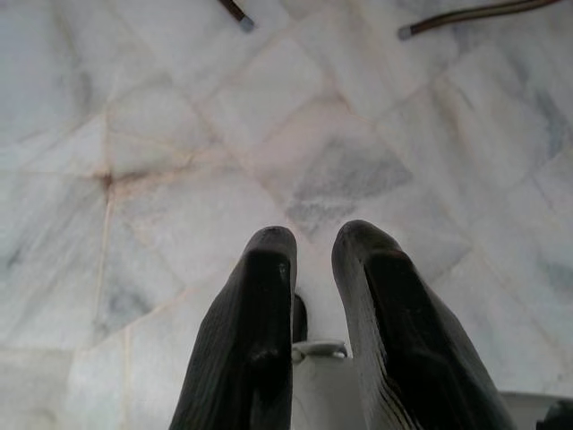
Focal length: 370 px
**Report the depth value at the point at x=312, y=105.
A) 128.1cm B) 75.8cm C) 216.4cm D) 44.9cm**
B) 75.8cm

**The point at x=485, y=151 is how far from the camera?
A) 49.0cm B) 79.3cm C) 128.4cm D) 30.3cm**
B) 79.3cm

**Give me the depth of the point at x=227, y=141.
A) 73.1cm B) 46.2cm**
A) 73.1cm

